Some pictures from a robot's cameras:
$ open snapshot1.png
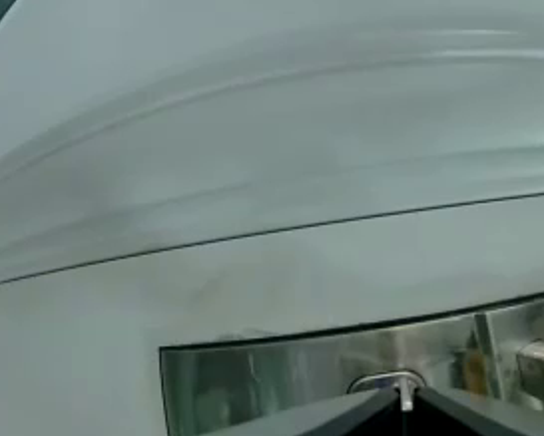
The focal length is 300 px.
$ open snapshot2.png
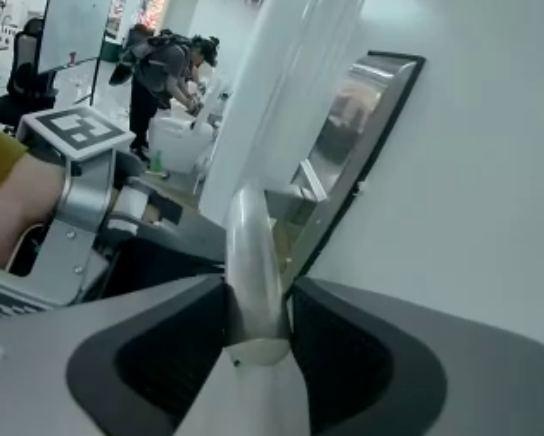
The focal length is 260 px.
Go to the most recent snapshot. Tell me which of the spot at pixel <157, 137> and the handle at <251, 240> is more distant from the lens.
the spot at pixel <157, 137>
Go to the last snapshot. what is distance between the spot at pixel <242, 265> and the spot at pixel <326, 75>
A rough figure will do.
roughly 21 cm
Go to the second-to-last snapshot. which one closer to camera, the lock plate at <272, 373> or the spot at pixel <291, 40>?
the lock plate at <272, 373>
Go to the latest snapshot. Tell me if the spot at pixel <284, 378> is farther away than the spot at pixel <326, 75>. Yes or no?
no
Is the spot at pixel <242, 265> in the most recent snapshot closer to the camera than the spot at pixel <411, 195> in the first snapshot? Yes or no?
yes
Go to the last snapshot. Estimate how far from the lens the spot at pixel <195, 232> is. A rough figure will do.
roughly 19 cm
